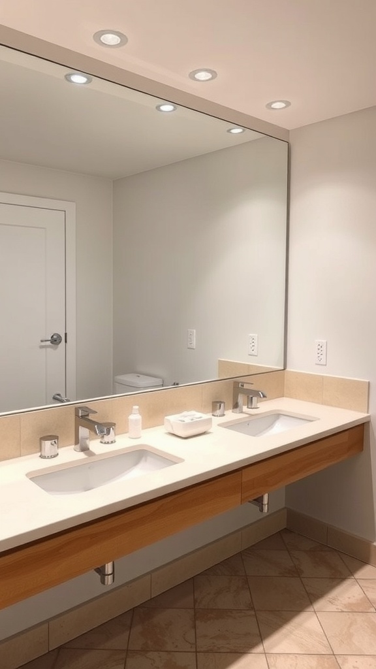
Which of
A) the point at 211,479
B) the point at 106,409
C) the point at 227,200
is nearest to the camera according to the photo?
the point at 211,479

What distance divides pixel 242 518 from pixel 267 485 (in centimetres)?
82

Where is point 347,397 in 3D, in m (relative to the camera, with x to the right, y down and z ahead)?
(0.79, 0.31, 2.51)

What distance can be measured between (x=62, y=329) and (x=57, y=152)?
0.65m

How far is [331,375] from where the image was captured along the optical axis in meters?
2.58

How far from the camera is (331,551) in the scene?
261 centimetres

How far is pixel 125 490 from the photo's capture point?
1450 mm

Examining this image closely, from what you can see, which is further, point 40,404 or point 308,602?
point 308,602

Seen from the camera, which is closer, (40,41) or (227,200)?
(40,41)

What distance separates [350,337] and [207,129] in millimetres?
1206

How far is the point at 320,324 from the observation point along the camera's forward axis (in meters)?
2.62

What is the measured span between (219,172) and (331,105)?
59cm

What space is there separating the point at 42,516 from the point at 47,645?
0.91 metres

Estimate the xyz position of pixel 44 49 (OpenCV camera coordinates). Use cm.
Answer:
(-50, -99, 177)

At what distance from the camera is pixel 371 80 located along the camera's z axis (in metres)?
2.05

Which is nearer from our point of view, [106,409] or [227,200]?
[106,409]

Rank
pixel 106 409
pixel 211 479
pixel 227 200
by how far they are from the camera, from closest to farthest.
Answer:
1. pixel 211 479
2. pixel 106 409
3. pixel 227 200

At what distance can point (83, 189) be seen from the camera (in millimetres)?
1943

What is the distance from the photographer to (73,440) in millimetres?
1905

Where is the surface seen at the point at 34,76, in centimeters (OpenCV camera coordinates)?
(-53, -90, 176)

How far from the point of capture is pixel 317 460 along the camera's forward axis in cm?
215

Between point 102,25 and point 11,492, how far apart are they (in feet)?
4.90

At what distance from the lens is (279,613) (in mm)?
2123
